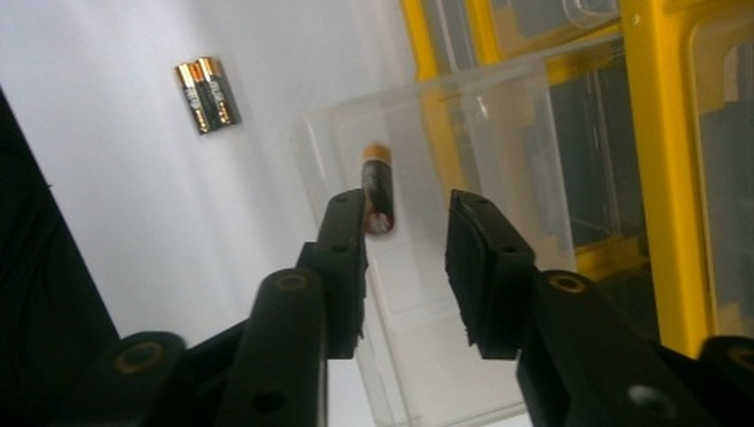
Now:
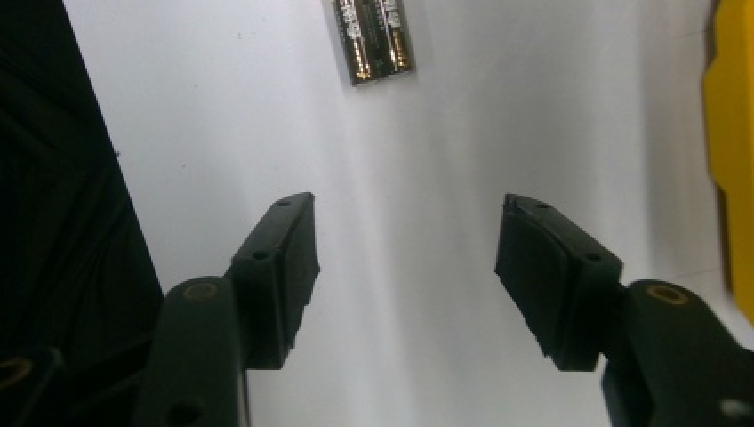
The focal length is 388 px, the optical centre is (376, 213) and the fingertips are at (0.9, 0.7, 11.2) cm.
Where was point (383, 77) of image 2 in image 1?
[218, 128]
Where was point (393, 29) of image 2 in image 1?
[220, 101]
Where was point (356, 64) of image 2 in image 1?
[200, 123]
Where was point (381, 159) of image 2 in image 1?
[227, 178]
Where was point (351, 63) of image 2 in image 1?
[197, 122]
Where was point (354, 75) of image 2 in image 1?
[199, 129]
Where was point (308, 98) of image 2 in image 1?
[175, 143]
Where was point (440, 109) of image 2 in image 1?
[260, 144]
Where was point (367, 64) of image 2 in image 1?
[206, 123]
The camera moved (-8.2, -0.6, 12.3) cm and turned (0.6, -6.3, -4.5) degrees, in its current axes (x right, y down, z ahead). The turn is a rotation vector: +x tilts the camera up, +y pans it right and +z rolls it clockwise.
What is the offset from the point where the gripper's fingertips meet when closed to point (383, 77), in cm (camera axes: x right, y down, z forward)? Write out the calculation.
Match in image 1: (218, 128)
Lens distortion: small
Without the rotation = (218, 128) rotated by (-0.6, 6.3, 4.5) degrees = (273, 125)
Disparity in x = 273 − 383 = -110 px
Pixels from centre = 273 − 376 = -103 px
Depth = (focal length × move right − pixels from centre × move ahead) ÷ disparity = (388 × (-8.2) − (-103) × 12.3) ÷ (-110) = (-3181.6 − (-1266.9)) ÷ (-110) = -1914.7 ÷ (-110) = 17.4 cm
Right of the camera = (x − centre x) × depth ÷ focal length = (383 − 376) × 17.4 ÷ 388 = 0.3 cm
Down from the camera = (y − centre y) × depth ÷ focal length = (77 − 213) × 17.4 ÷ 388 = -6.1 cm
Offset = (right, down, depth) − fingertips = (0.3, -6.1, 17.4) − (0.9, 0.7, 11.2) = (-0.6, -6.8, 6.2) cm
Between the fingers? no
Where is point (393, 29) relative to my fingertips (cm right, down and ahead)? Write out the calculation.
Match in image 1: (220, 101)
Lens distortion: small
Without the rotation = (220, 101) rotated by (-0.6, 6.3, 4.5) degrees = (277, 99)
Disparity in x = 277 − 393 = -116 px
Pixels from centre = 277 − 376 = -99 px
Depth = (focal length × move right − pixels from centre × move ahead) ÷ disparity = (388 × (-8.2) − (-99) × 12.3) ÷ (-116) = (-3181.6 − (-1217.7)) ÷ (-116) = -1963.9 ÷ (-116) = 16.9 cm
Right of the camera = (x − centre x) × depth ÷ focal length = (393 − 376) × 16.9 ÷ 388 = 0.7 cm
Down from the camera = (y − centre y) × depth ÷ focal length = (29 − 213) × 16.9 ÷ 388 = -8.0 cm
Offset = (right, down, depth) − fingertips = (0.7, -8.0, 16.9) − (0.9, 0.7, 11.2) = (-0.2, -8.7, 5.7) cm
Between the fingers? no
